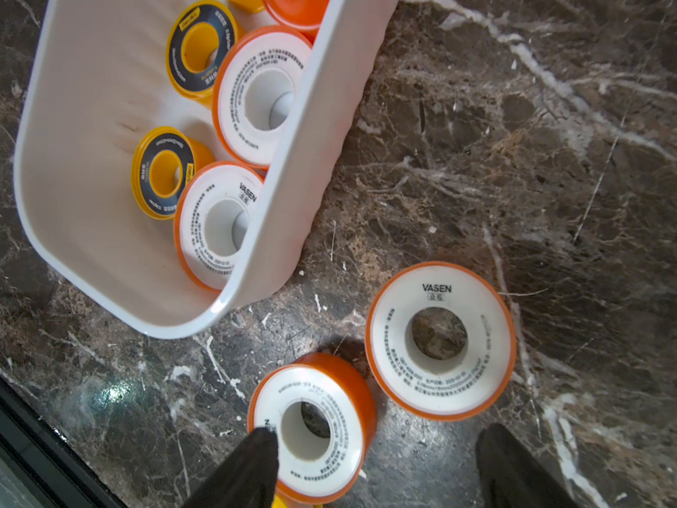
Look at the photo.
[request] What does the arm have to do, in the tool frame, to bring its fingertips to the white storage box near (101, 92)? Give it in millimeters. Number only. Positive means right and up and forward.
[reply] -170, 95, 145
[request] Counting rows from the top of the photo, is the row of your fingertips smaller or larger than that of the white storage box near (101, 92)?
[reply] larger
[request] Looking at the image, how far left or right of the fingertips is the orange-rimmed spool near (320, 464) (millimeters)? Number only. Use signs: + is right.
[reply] -32
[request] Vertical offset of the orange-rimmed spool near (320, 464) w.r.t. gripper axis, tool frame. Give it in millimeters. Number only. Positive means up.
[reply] -77
